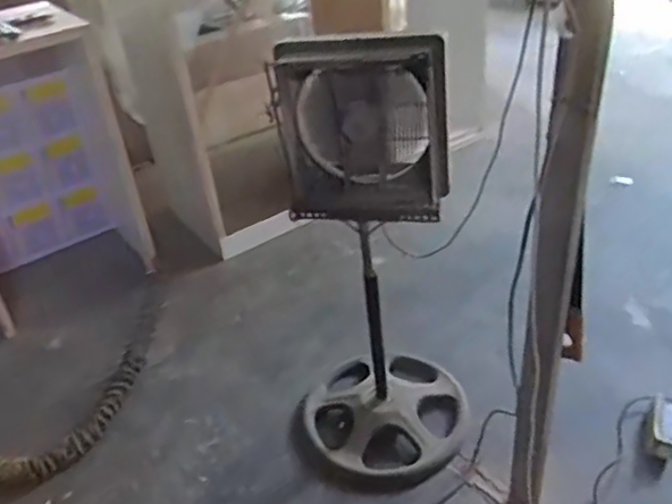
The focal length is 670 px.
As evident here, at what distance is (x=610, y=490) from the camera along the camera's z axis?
1.628 m

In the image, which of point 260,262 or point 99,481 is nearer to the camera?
point 99,481

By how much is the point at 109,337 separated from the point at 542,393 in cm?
153.4

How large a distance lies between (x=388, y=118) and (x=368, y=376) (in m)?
0.872

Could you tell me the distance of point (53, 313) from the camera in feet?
7.747

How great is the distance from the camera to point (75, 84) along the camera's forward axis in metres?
2.376

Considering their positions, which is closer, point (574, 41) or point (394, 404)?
point (574, 41)

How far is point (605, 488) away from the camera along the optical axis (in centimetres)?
163.5

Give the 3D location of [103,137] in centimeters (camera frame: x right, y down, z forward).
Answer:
(-86.2, -42.4, 250.2)

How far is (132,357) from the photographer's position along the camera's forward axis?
7.197 feet

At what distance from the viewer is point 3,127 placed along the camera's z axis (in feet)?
8.010

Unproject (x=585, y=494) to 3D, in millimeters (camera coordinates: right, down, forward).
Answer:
(599, 582, 1619)

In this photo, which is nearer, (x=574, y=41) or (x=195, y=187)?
(x=574, y=41)

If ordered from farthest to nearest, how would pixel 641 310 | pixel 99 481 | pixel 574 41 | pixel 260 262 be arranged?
pixel 260 262 > pixel 641 310 > pixel 99 481 > pixel 574 41

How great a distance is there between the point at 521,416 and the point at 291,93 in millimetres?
895

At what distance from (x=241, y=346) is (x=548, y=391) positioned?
1415 millimetres

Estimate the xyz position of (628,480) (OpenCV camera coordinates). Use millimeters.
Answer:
(716, 560, 1649)

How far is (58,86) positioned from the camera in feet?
7.772

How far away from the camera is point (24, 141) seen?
249.9 centimetres

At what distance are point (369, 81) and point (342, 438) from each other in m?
0.973

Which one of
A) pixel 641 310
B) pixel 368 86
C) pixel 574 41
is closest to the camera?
pixel 574 41

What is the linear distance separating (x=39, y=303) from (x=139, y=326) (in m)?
0.381

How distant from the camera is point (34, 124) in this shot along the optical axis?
245.5 centimetres
